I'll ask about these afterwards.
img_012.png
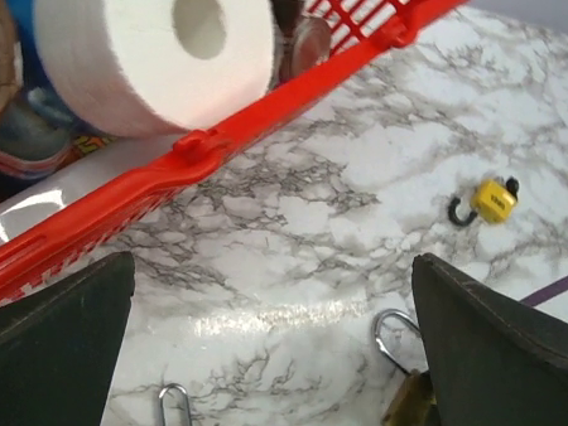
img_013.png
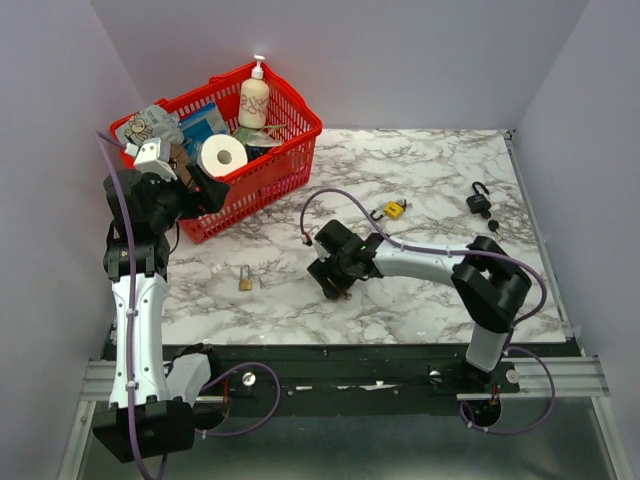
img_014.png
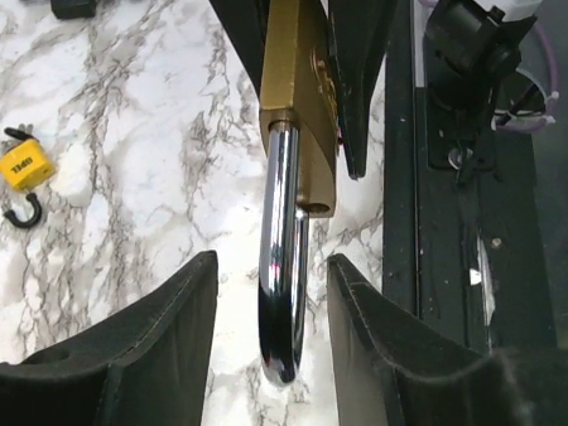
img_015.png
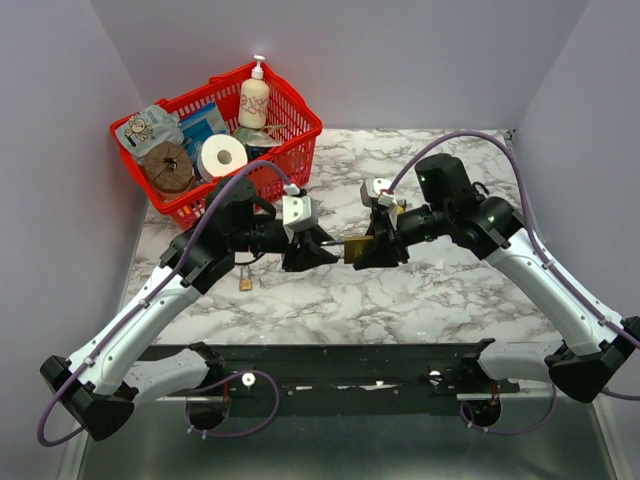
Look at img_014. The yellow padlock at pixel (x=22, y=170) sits 50.2 cm from the camera.
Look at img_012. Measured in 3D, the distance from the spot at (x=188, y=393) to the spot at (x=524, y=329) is 36.9 cm.
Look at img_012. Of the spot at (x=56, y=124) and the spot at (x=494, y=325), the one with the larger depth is the spot at (x=56, y=124).
